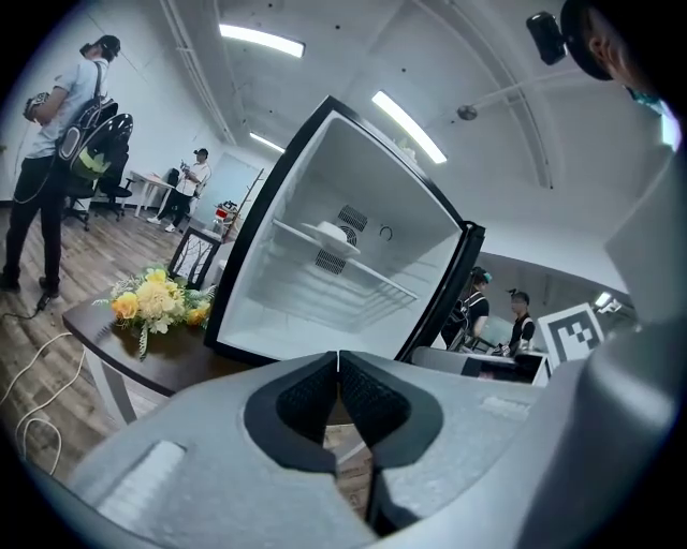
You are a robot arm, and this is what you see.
Compare the depth of the spot at (245, 265) and the spot at (291, 299). Which is farther?
Answer:
The spot at (291, 299)
Tell me how far into the scene the spot at (261, 240) sits, measured from the camera.
Answer:
23.1 centimeters
Say whether the spot at (225, 197) is located less than 500 centimeters from the camera that shot this.
Answer:
Yes
The spot at (398, 197) and the spot at (236, 193): which one is nearer to the camera?
Answer:
The spot at (398, 197)
